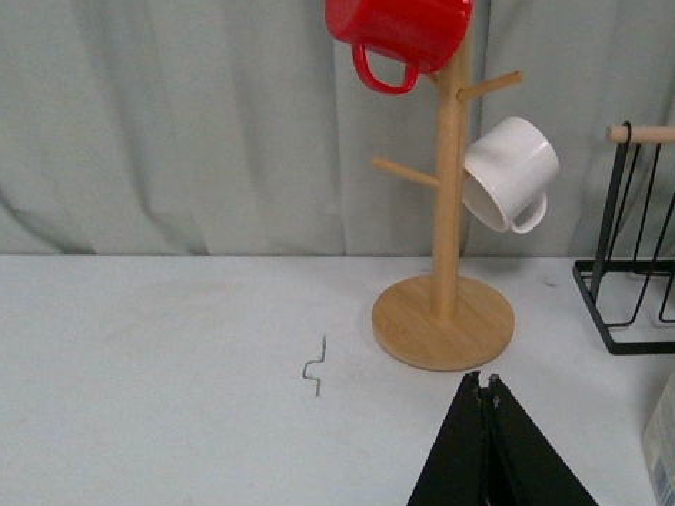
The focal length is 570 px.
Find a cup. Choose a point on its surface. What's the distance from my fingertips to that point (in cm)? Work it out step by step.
Where the fingertips would meet: pixel (469, 379), depth ~ 10.2 cm
Cup: pixel (512, 163), depth ~ 43.9 cm
Ahead = object depth - fingertip depth = 43.9 - 10.2 = 33.7 cm
Right of the fingertips ~ 6.3 cm
Down from the fingertips ~ -9.5 cm
Distance = sqrt(ahead**2 + right**2 + down**2) = sqrt(33.7**2 + 6.3**2 + (-9.5)**2) = 35.6 cm
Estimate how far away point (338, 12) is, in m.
0.342
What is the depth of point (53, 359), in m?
0.473
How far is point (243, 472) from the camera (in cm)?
38.3
